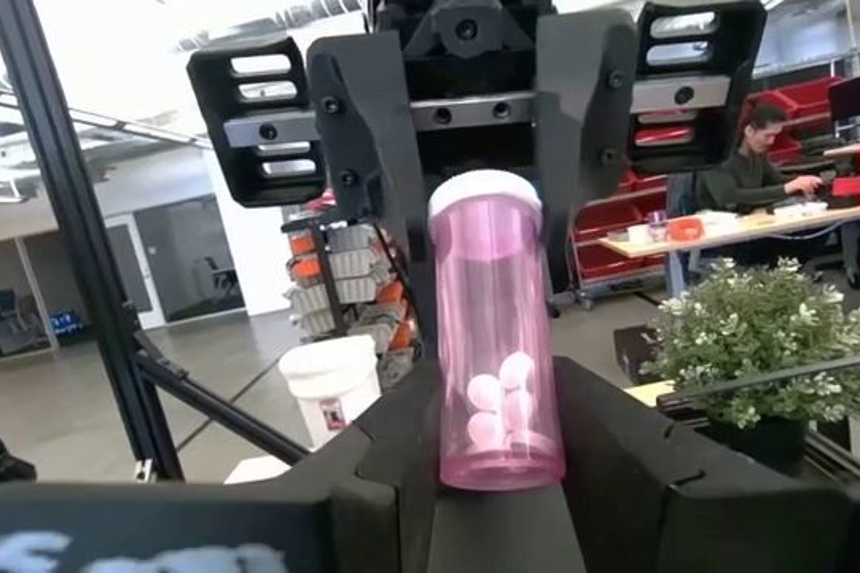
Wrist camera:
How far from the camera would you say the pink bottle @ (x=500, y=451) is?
9.2 cm
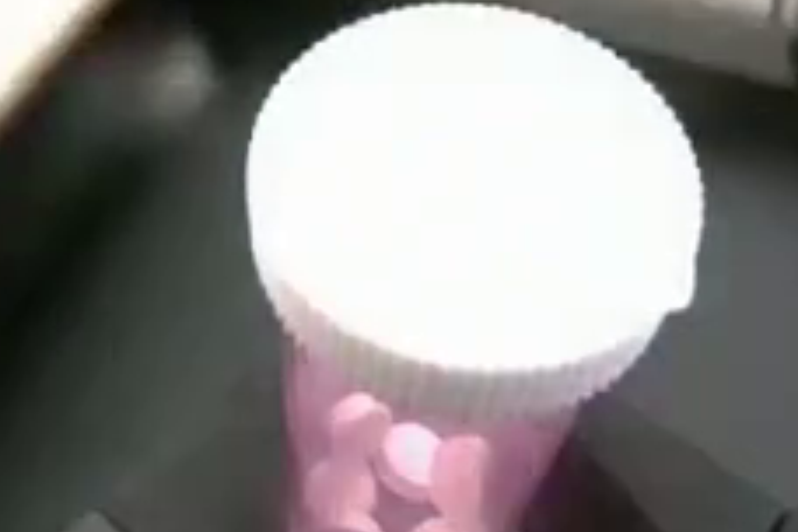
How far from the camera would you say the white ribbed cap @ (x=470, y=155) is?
6.6 cm
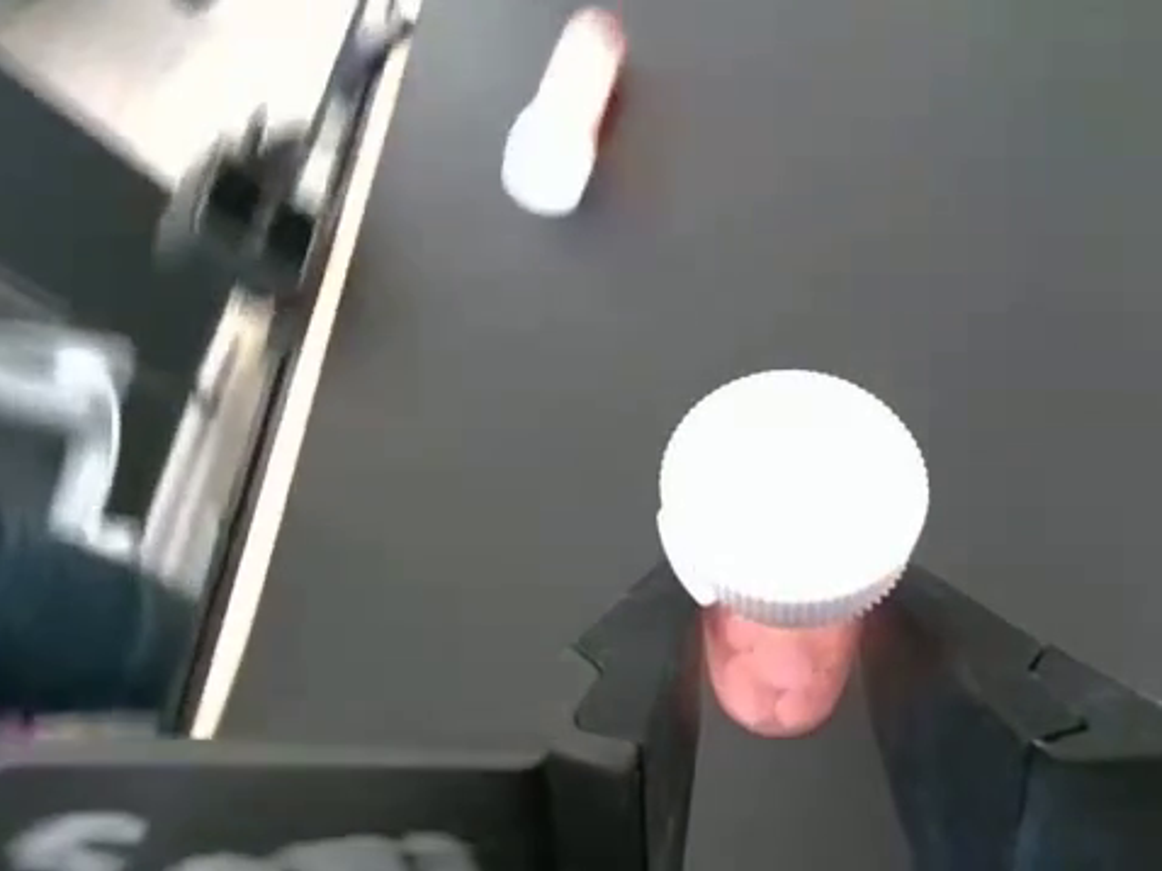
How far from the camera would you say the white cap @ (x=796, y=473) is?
8.6 cm
